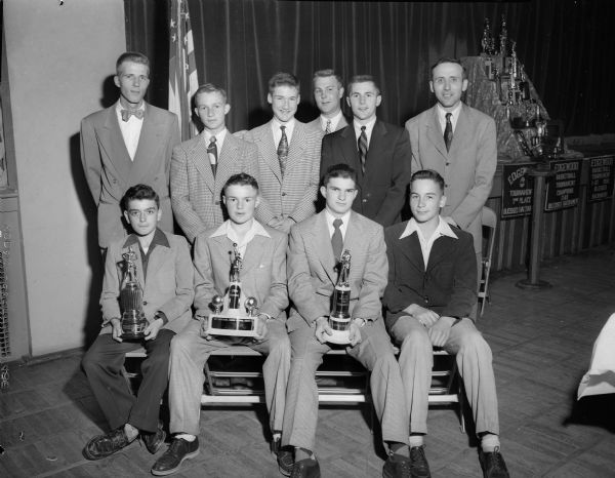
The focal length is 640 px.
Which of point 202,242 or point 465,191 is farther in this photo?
point 465,191

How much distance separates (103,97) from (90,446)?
2.47 metres

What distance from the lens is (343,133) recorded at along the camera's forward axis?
416cm

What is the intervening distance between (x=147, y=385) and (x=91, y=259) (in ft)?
5.84

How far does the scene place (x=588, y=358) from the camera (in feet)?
15.1

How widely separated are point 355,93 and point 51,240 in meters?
2.36

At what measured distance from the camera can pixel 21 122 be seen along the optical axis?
4316 millimetres

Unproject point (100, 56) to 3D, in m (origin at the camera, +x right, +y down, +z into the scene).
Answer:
(-1.46, -1.29, 4.55)

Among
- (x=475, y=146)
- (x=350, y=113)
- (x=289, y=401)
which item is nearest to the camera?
(x=289, y=401)

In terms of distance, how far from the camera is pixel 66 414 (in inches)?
149

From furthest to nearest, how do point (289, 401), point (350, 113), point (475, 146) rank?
point (350, 113) > point (475, 146) > point (289, 401)

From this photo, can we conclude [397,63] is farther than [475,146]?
Yes

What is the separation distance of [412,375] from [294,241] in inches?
38.9

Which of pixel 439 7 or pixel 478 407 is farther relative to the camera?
pixel 439 7

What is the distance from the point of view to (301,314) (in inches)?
137

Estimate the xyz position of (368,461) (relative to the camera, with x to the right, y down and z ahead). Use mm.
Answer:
(308, 1119, 3242)

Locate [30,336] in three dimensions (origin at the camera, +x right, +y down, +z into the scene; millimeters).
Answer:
(-1971, 696, 4570)

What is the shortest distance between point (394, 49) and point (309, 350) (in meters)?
4.49

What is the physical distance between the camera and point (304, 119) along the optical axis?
6.09 m

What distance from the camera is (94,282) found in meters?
4.79

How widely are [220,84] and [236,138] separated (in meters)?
1.57

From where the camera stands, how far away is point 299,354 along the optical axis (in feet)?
10.7

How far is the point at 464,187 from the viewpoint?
442 cm
